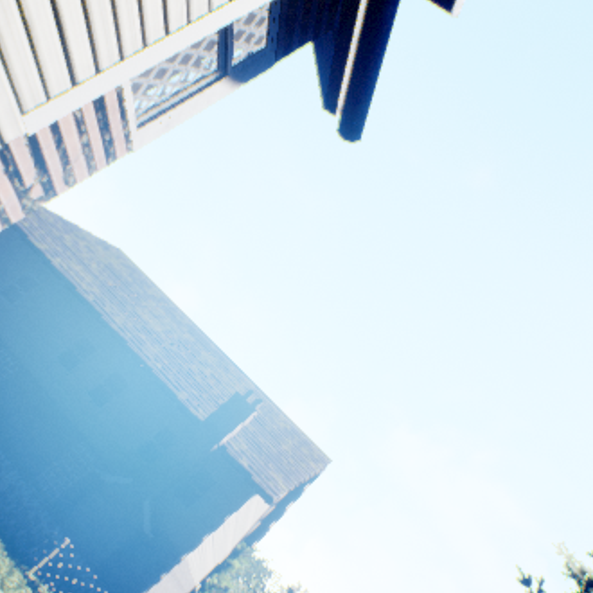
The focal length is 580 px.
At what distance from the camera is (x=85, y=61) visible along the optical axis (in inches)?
127

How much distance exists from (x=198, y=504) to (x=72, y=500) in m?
4.37

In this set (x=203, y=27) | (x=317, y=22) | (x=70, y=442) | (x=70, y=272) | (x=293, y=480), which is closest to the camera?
(x=203, y=27)

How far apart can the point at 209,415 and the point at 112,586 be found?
654cm

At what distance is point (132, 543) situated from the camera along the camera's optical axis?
59.0ft

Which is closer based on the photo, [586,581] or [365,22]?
[365,22]

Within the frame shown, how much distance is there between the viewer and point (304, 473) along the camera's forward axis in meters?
22.6

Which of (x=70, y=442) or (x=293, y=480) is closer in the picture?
(x=70, y=442)

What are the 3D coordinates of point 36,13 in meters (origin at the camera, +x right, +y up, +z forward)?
(-1.27, 1.34, 2.84)

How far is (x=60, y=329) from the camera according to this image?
71.9ft

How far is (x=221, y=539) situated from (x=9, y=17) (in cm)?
2206

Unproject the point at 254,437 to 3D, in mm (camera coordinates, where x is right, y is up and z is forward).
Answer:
(-1780, -5685, 22269)

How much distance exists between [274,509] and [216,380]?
770 centimetres

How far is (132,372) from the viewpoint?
21322 millimetres

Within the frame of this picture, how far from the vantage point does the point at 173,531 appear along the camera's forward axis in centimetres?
1839

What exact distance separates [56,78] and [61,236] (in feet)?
82.9

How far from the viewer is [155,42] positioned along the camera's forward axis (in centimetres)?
352

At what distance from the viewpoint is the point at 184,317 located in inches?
1117

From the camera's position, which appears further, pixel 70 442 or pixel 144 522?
pixel 70 442

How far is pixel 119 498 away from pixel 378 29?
17183 mm

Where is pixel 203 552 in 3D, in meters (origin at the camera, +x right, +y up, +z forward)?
(-3.56, -9.74, 20.47)

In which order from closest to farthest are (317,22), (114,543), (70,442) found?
(317,22) < (114,543) < (70,442)

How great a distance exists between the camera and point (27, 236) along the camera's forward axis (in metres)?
23.8
